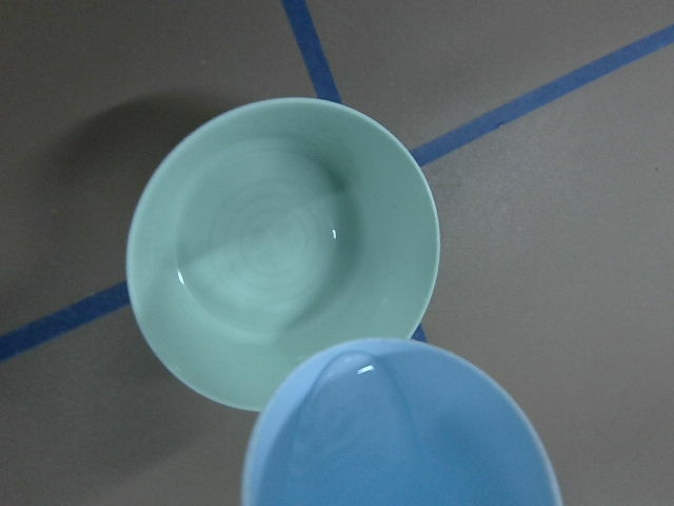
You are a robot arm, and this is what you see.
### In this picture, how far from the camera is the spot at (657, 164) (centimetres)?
30 cm.

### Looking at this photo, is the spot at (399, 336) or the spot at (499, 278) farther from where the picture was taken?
The spot at (499, 278).

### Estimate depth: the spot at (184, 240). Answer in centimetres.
20 cm.

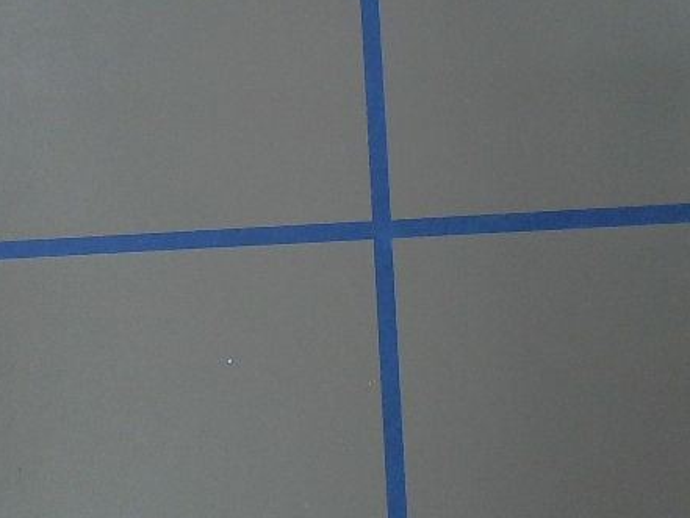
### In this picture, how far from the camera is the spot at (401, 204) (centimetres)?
40 cm.

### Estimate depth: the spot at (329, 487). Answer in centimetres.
39 cm.

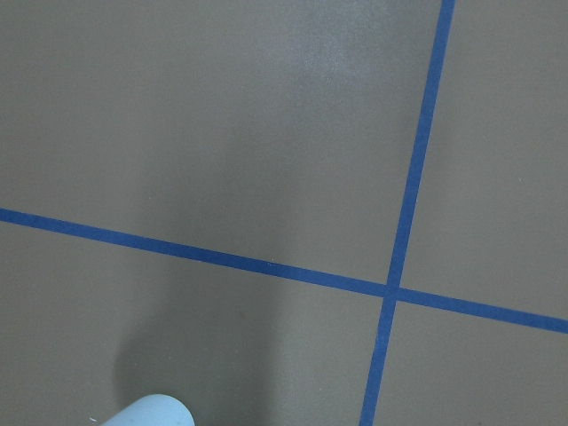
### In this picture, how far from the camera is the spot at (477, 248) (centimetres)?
31 cm.

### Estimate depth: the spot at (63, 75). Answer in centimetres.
32 cm.

